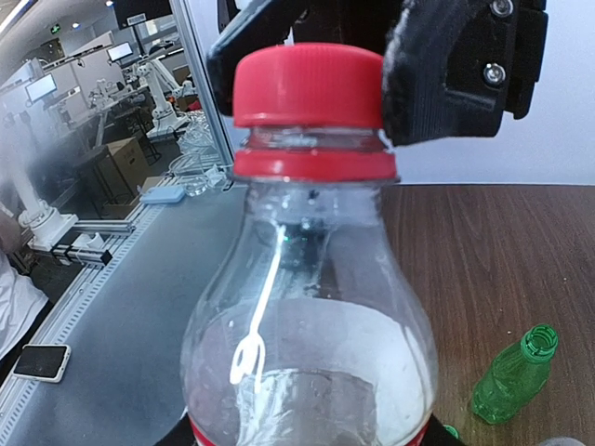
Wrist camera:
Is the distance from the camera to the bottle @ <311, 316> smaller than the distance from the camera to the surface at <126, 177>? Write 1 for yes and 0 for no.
1
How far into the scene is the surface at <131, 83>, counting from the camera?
327.1 cm
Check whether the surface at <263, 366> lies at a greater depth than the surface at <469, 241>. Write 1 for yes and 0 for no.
0
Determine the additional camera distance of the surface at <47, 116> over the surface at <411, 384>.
227.3 cm
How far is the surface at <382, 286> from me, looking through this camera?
6.5 cm
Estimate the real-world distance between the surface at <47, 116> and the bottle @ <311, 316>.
358.5 cm
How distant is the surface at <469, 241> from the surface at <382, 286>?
50.7 cm
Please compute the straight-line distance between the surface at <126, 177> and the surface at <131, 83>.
173.8 cm
